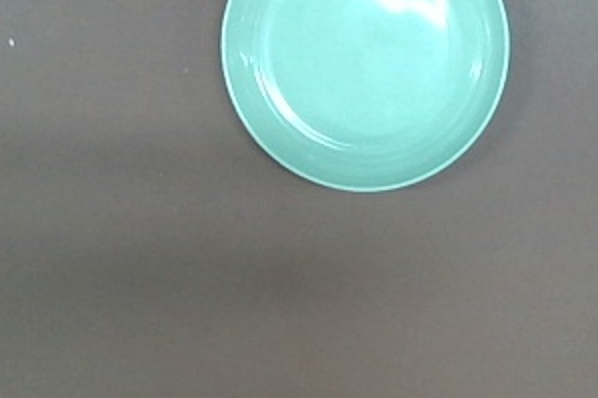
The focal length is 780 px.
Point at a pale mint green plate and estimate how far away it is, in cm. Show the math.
Location: (363, 21)
Edge pixels: (223, 46), (507, 46)
Size in pixels = 507 - 223 = 284 px
True size: about 19.7 cm
Depth = focal length * true size / size in pixels = 780 * 19.7 / 284 = 54.1 cm
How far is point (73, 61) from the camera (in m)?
0.565
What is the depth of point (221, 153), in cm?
57.3
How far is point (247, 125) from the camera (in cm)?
54.6
